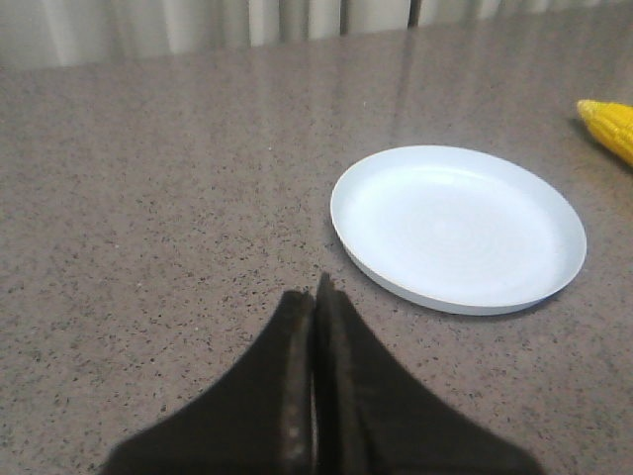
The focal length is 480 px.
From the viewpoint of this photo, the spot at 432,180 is 16.5 in away.
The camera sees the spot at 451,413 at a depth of 2.7 in.
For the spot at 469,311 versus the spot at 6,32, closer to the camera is the spot at 469,311.
